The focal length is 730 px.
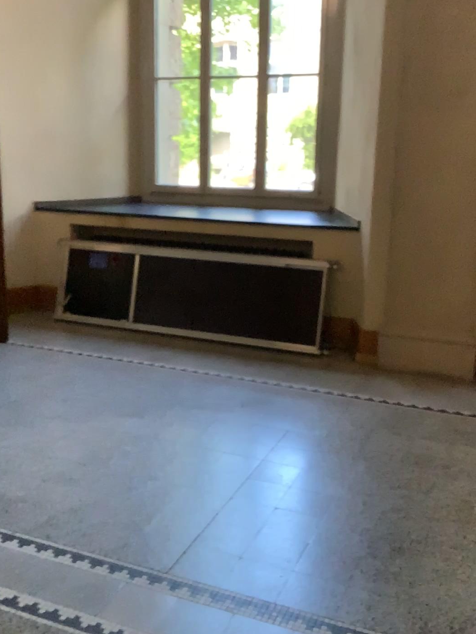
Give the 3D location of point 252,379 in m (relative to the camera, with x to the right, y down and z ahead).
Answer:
(0.09, 0.39, 4.60)

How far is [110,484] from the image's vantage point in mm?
3191

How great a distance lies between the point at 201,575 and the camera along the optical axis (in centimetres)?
257

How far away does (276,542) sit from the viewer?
2.78 m

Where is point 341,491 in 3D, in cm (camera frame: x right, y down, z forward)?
(44, 75, 319)

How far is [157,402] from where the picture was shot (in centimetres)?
415

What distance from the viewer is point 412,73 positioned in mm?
4440

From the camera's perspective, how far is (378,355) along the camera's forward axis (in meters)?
4.91

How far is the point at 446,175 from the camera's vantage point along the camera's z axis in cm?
452

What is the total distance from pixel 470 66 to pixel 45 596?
3.70 m

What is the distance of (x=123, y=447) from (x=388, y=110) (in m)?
2.69

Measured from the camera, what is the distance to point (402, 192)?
4.63 m

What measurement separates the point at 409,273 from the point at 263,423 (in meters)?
1.50

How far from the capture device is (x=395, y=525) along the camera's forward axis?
2932 millimetres

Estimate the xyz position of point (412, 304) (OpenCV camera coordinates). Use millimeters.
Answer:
(1127, -83, 4739)
